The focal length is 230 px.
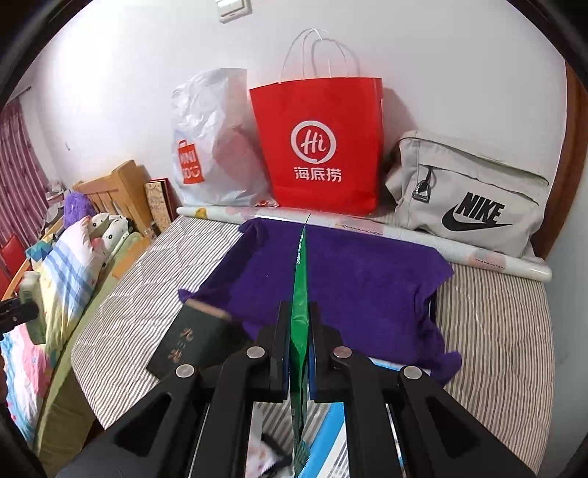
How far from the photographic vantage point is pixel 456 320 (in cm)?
26.3

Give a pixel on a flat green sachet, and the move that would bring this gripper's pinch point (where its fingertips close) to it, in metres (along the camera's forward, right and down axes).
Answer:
[300, 279], offset (-0.006, 0.000, -0.020)

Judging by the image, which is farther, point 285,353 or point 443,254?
point 443,254

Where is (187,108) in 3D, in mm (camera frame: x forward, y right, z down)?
(368, -236, -299)

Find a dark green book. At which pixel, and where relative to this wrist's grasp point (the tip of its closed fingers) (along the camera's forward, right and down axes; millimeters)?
(187,342), offset (103, -134, 74)

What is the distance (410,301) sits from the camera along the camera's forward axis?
0.957ft

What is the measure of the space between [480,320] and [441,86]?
43.1 cm

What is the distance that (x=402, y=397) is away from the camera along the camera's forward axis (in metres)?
0.054

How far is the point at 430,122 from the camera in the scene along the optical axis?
356 mm

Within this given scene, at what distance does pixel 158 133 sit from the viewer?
624 millimetres

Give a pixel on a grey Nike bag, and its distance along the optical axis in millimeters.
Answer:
(470,195), 289 millimeters

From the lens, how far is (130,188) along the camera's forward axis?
2.481ft

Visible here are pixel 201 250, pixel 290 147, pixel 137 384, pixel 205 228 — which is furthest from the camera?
pixel 205 228

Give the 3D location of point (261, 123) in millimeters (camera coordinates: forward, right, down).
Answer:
(386, -72, -245)

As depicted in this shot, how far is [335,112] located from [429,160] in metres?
0.178

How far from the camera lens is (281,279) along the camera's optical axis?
0.361 meters

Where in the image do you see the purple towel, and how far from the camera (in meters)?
(360, 283), 0.335 meters

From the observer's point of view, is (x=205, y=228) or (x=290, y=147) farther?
(x=205, y=228)

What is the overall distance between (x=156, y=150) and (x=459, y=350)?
1029 millimetres

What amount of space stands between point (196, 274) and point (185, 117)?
33.4 centimetres

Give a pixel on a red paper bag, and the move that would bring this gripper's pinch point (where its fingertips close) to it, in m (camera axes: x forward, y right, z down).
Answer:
(320, 147), offset (0.249, 0.038, -0.222)

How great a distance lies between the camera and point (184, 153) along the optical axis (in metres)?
0.426
